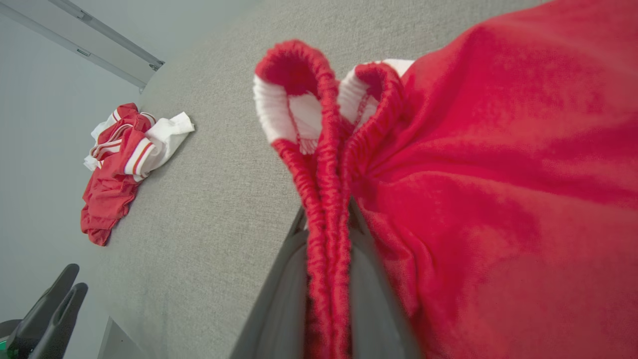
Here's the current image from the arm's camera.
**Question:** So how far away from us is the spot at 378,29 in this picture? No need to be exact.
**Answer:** 0.19 m

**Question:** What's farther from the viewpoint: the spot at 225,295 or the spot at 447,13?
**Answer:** the spot at 225,295

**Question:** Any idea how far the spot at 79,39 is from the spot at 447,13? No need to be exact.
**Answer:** 0.96 m

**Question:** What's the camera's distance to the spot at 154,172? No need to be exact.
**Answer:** 0.32 m

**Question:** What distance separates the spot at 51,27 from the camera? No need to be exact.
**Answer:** 0.60 m

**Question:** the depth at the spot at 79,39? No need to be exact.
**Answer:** 0.66 m

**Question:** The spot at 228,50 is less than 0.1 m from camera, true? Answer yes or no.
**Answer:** no

